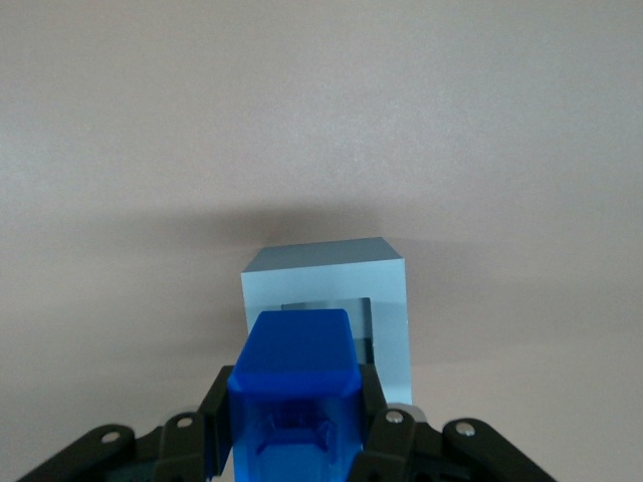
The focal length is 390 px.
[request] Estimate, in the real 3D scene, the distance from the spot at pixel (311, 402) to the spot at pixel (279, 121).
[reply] 20.1 cm
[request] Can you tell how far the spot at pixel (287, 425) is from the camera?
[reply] 13.7 cm
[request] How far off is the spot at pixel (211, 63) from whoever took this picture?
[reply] 26.7 cm
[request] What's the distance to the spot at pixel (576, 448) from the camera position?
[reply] 32.1 cm
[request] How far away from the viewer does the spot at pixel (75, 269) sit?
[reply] 28.7 cm
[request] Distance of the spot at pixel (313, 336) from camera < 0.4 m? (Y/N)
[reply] Y
